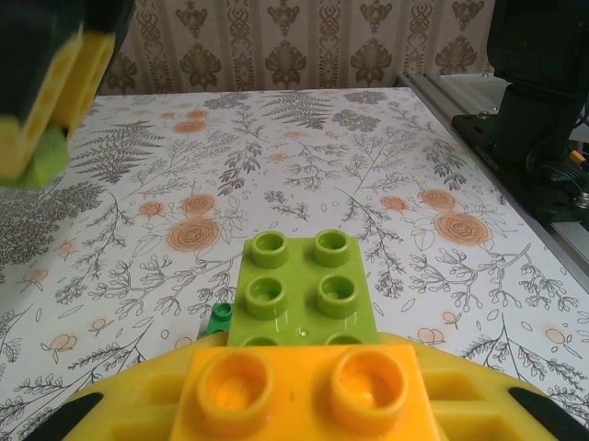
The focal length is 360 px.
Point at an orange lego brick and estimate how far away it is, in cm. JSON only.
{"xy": [307, 381], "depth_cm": 5.4}
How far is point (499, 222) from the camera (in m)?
0.274
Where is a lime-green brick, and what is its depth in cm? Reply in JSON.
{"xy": [302, 287], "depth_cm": 8.5}
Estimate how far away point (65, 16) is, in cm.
10.9
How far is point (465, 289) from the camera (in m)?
0.221
